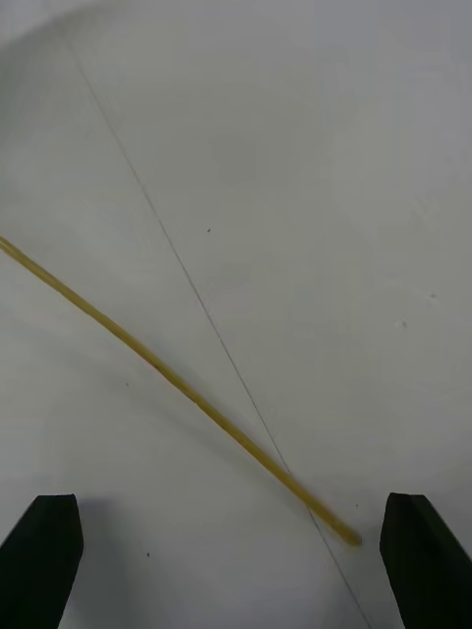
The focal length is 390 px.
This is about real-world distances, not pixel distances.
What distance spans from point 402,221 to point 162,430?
11.0 cm

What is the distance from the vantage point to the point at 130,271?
13.2 centimetres

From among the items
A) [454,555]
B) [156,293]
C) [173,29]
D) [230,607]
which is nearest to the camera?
[454,555]

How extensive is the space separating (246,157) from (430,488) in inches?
5.02

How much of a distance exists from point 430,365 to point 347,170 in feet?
0.252

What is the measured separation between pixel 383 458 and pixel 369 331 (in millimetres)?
39

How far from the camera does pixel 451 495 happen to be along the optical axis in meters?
0.111

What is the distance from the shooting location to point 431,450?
4.53 inches

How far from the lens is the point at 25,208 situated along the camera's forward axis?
0.139 m

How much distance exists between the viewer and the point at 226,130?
5.92 inches

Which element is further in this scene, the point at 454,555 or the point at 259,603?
the point at 259,603

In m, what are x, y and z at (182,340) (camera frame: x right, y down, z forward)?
(-0.017, 0.008, 0.125)

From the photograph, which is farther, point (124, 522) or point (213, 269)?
point (213, 269)

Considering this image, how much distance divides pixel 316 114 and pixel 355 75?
28mm

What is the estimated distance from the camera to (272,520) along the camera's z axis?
109 mm

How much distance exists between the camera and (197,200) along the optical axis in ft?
0.460

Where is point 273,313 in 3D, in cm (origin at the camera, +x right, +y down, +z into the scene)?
(1.3, -0.1, 12.8)

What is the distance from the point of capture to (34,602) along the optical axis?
8.4cm

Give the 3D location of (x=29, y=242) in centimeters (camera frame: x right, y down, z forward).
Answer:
(-7.2, -2.5, 13.5)

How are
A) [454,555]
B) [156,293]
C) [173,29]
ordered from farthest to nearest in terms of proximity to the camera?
[173,29] > [156,293] > [454,555]

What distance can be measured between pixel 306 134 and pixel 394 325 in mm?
82

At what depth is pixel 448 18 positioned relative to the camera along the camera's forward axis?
0.171m

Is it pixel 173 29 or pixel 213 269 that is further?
pixel 173 29
